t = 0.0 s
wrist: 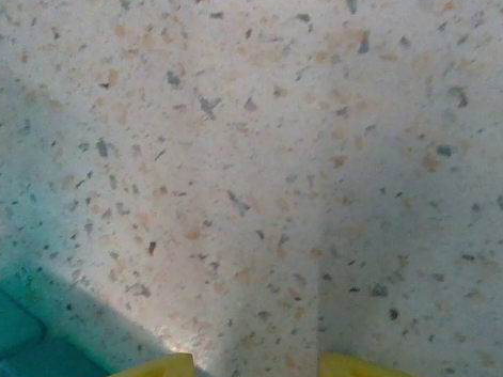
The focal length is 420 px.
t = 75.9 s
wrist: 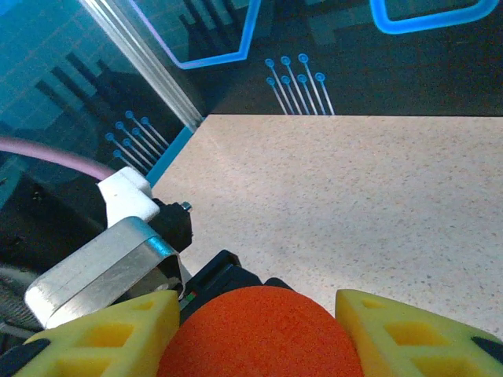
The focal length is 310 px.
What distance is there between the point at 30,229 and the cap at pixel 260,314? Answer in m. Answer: 0.13
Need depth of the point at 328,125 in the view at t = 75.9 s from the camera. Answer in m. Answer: 0.58
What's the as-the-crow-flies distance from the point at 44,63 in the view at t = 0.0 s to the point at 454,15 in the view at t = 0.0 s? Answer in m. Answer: 0.10
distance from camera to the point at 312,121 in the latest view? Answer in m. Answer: 0.61
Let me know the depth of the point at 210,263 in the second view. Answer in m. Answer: 0.17
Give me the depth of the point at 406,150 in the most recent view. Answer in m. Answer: 0.46
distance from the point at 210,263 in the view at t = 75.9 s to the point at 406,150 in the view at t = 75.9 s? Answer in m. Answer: 0.40
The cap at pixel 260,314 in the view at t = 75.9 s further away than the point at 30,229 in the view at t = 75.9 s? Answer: no
